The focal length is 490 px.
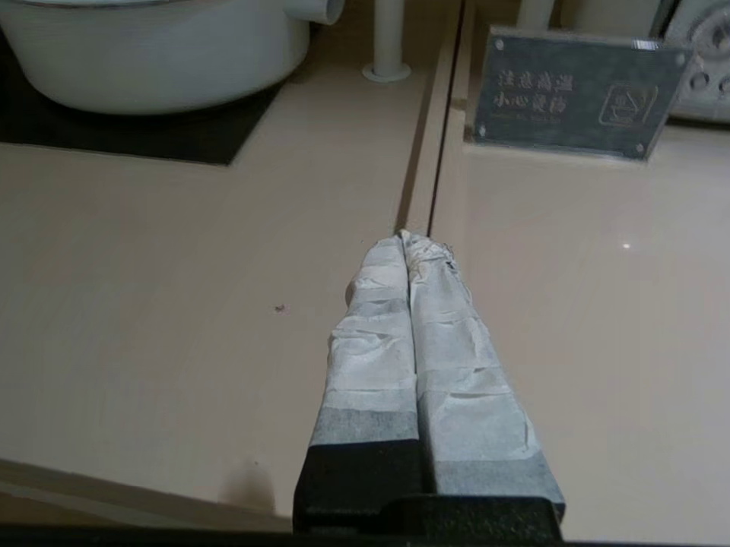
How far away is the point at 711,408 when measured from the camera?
276 millimetres

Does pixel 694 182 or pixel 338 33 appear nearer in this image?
pixel 694 182

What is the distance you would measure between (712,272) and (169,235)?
0.408 m

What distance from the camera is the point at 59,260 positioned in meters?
0.361

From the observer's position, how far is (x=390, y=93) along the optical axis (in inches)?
20.92

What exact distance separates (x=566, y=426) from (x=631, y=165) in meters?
0.284

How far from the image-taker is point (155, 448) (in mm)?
261

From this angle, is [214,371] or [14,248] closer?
[214,371]

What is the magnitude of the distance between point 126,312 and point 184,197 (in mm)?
124

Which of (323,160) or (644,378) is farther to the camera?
(323,160)

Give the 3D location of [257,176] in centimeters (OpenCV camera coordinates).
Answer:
(-9.5, -8.6, 42.9)

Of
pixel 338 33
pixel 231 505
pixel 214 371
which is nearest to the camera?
pixel 231 505

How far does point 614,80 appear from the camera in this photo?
400mm

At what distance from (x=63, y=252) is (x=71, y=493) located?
187mm

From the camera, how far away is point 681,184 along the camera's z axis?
1.383ft

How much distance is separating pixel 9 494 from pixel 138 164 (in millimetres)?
283

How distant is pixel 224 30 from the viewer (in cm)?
44.1

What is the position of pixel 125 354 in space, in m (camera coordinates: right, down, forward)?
(-0.151, 0.051, 0.304)

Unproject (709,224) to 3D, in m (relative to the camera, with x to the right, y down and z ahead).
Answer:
(0.276, -0.039, 0.386)

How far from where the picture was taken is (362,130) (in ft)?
1.580

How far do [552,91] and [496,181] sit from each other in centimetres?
9.0

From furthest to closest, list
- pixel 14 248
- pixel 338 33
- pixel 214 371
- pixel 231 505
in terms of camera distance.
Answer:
pixel 338 33 → pixel 14 248 → pixel 214 371 → pixel 231 505

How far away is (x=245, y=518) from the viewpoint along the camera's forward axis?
23.7cm
